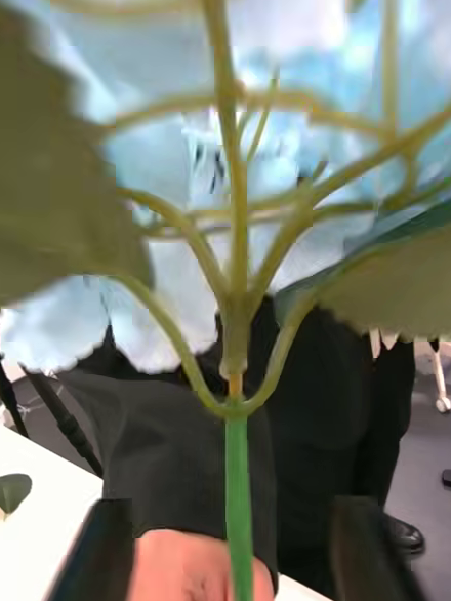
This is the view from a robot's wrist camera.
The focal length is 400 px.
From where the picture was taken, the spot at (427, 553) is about 1160 millimeters away.
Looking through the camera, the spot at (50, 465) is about 634 millimeters away.
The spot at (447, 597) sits 1042 millimeters from the camera.
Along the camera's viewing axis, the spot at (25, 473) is 622 millimeters out.
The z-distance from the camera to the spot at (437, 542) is 1187 millimeters.
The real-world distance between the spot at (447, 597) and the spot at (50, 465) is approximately 1096 millimeters.
